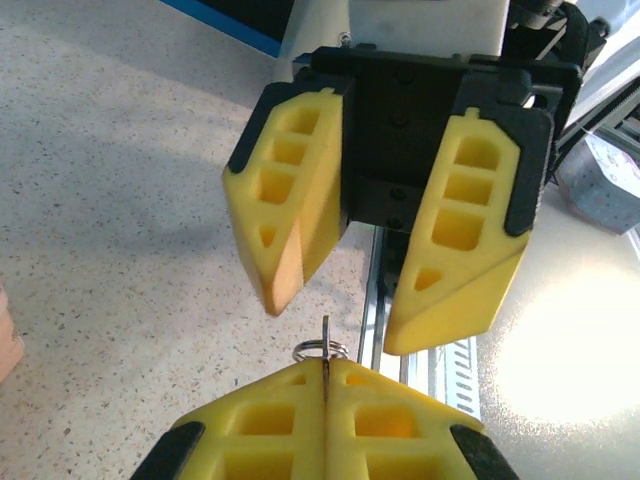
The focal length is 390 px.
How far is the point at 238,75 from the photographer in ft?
1.748

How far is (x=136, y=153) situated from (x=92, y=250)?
0.120 metres

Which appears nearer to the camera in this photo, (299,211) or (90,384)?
(299,211)

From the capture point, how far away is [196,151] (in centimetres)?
42.1

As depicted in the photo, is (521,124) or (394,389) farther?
(521,124)

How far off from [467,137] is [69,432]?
283 millimetres

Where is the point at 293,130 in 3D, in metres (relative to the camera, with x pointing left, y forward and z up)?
(0.008, 0.117, 0.033)

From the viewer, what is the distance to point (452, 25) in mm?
125

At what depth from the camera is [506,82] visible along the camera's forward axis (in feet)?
0.362

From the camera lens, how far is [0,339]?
0.216m

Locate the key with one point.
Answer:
[325, 352]

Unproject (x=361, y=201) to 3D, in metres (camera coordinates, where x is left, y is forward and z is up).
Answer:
(-0.017, 0.159, 0.015)

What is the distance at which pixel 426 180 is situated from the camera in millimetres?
145

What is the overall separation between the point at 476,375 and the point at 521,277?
187mm

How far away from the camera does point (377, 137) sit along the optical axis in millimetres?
141

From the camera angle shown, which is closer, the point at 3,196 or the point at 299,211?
the point at 299,211

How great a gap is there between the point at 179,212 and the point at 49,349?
15.4 cm

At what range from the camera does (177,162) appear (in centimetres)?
40.2
